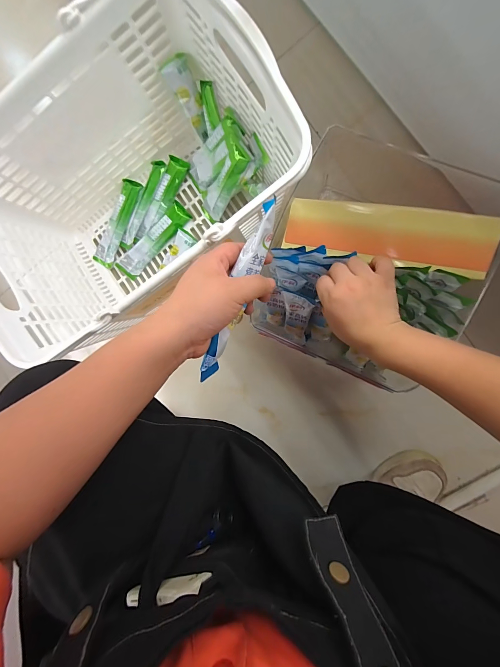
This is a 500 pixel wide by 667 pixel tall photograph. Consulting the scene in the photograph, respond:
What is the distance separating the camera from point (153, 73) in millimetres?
419

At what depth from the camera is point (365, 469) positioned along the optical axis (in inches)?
20.71

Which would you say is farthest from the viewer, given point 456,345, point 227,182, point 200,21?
point 227,182

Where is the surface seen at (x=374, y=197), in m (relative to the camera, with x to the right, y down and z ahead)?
(0.211, -0.229, 0.504)

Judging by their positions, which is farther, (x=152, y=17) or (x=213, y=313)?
(x=152, y=17)

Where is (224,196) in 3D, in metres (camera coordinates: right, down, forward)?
(-0.042, -0.222, 0.485)

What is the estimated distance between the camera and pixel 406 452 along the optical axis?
50.2 cm

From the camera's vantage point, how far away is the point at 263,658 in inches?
6.87

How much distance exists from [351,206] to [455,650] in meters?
0.413

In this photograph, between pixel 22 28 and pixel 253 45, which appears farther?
pixel 22 28

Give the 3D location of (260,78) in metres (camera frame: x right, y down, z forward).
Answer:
(0.011, -0.271, 0.317)

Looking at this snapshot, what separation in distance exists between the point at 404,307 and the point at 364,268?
0.286 ft

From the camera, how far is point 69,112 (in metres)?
0.401

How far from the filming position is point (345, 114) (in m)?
0.505

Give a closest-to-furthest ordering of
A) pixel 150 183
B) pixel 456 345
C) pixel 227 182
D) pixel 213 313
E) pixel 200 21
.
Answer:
pixel 213 313
pixel 456 345
pixel 200 21
pixel 227 182
pixel 150 183

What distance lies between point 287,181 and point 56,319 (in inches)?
15.00

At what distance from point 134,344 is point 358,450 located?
0.459 m

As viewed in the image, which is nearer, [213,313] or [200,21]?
[213,313]

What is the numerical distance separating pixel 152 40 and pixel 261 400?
552 millimetres

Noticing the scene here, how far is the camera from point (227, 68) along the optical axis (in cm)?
36.6

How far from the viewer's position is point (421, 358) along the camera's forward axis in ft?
0.942

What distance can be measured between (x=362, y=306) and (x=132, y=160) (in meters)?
0.465

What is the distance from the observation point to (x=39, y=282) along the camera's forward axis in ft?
1.516
